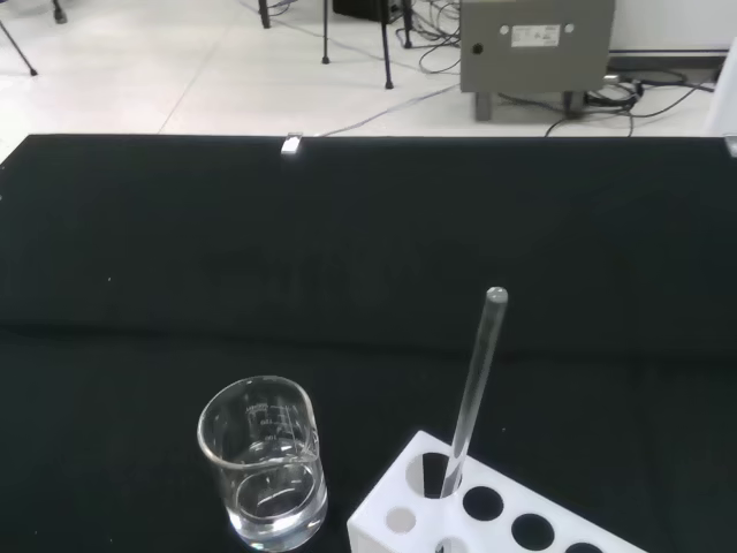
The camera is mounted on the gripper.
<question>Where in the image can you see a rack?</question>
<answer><484, 508></answer>
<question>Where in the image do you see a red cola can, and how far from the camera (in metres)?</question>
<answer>This image doesn't seem to have a red cola can in it.</answer>
